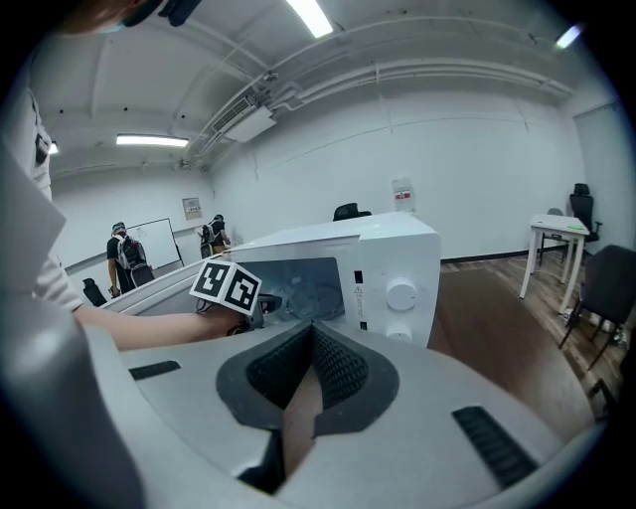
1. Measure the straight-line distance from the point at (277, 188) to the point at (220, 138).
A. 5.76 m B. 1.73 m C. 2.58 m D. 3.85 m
B.
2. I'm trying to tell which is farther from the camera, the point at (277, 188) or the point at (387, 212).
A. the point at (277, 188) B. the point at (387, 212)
A.
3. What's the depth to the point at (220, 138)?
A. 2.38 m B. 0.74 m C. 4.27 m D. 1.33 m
A.
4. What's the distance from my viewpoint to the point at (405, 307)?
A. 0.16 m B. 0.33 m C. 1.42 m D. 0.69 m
A.
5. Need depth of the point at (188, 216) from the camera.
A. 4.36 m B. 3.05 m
B.
